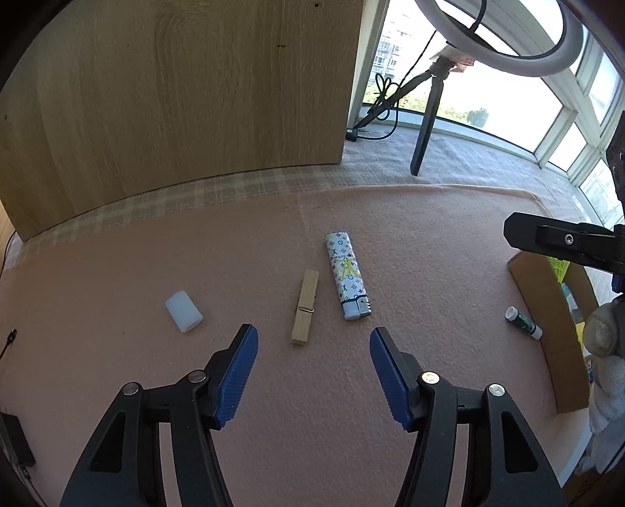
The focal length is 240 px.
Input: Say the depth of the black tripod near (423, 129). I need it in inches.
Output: Its depth is about 11.1 inches.
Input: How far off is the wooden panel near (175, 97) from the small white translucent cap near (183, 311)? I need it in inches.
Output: Approximately 8.2 inches.
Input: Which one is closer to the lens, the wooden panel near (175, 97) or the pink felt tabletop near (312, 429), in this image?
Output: It looks like the pink felt tabletop is nearer.
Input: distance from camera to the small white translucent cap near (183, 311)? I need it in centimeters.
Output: 16.6 centimeters from the camera.
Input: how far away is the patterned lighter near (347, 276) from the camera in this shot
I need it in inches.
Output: Depth: 7.9 inches.
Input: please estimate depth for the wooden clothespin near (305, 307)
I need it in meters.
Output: Looks like 0.180 meters.
